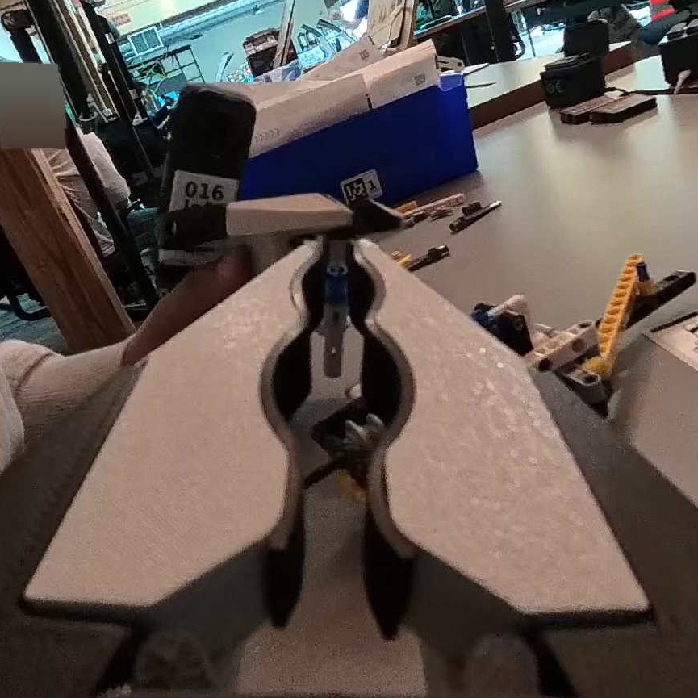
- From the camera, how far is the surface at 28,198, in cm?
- ~186.6cm
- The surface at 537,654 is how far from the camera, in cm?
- ~6.4cm
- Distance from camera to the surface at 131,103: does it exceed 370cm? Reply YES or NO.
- NO
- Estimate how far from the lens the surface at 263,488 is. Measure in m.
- ~0.078m
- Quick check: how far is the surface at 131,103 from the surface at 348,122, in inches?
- ~53.2in
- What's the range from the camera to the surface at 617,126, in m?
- ~0.662m
